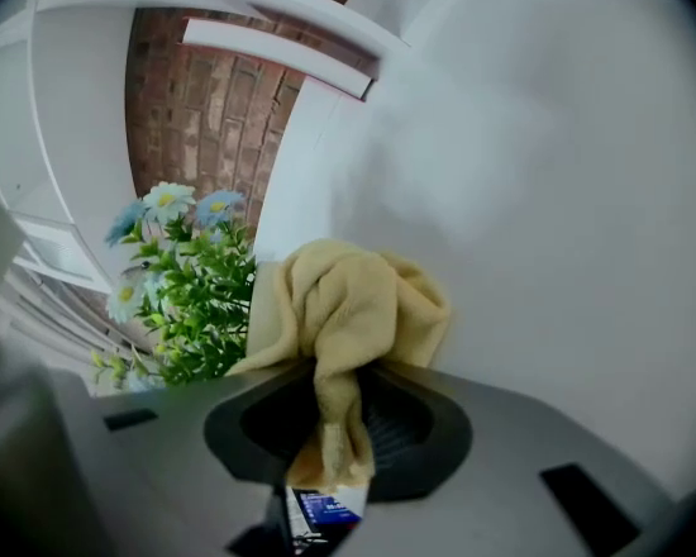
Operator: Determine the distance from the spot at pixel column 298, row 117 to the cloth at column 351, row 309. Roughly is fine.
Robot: Approx. 45 centimetres.
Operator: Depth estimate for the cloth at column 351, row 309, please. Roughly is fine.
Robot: Approx. 10 centimetres.
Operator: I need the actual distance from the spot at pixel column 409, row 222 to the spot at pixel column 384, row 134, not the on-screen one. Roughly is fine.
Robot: Approx. 11 centimetres.
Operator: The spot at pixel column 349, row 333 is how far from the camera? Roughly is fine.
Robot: Approx. 10 centimetres.
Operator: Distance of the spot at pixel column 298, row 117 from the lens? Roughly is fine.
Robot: Approx. 33 centimetres.
